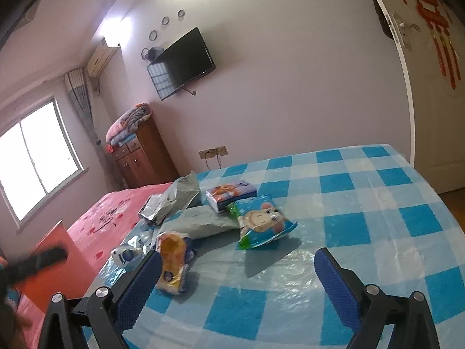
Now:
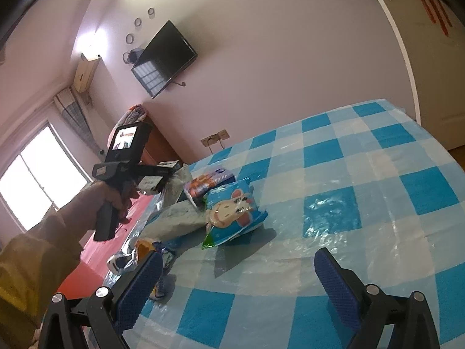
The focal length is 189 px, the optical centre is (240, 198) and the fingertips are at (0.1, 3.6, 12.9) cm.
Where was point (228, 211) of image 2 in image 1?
[263, 219]
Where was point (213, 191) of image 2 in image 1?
[241, 201]
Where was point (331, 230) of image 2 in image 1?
[347, 243]
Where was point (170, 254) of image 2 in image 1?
[192, 253]
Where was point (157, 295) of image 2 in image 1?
[181, 290]
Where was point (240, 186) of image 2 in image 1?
[268, 200]
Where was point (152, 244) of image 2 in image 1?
[182, 238]
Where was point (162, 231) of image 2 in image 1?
[188, 229]
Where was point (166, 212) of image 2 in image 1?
[188, 213]
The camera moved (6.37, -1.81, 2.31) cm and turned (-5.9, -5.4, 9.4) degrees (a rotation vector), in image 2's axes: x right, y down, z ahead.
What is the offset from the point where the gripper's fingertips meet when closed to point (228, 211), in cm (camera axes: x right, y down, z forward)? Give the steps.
Match in image 1: (263, 219)
Lens distortion: small
With the camera's turn undone = (263, 219) rotated by (5.9, 5.4, -9.4) degrees = (283, 194)
Disparity in x = 283 − 228 = 55 px
Pixels from centre = 283 − 240 = 43 px
Depth = (focal length × move right − pixels from centre × move ahead) ÷ disparity = (189 × 6.37 − 43 × 2.31) ÷ 55 = (1203.93 − 99.33) ÷ 55 = 1104.6 ÷ 55 = 20.1 cm
Right of the camera = (x − centre x) × depth ÷ focal length = (228 − 240) × 20.1 ÷ 189 = -1.3 cm
Down from the camera = (y − centre y) × depth ÷ focal length = (211 − 198) × 20.1 ÷ 189 = 1.4 cm
Offset = (right, down, depth) − fingertips = (-1.3, 1.4, 20.1) − (0.1, 3.6, 12.9) = (-1.4, -2.2, 7.2) cm
Would closing now pinch that exact spot? no
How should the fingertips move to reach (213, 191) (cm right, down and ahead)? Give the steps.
Match in image 1: (241, 201)
Lens distortion: small
With the camera's turn undone = (241, 201) rotated by (5.9, 5.4, -9.4) degrees = (258, 180)
Disparity in x = 258 − 213 = 45 px
Pixels from centre = 258 − 240 = 18 px
Depth = (focal length × move right − pixels from centre × move ahead) ÷ disparity = (189 × 6.37 − 18 × 2.31) ÷ 45 = (1203.93 − 41.58) ÷ 45 = 1162.35 ÷ 45 = 25.8 cm
Right of the camera = (x − centre x) × depth ÷ focal length = (213 − 240) × 25.8 ÷ 189 = -3.7 cm
Down from the camera = (y − centre y) × depth ÷ focal length = (191 − 198) × 25.8 ÷ 189 = -1.0 cm
Offset = (right, down, depth) − fingertips = (-3.7, -1.0, 25.8) − (0.1, 3.6, 12.9) = (-3.8, -4.6, 12.9) cm
Would closing now pinch that exact spot? no
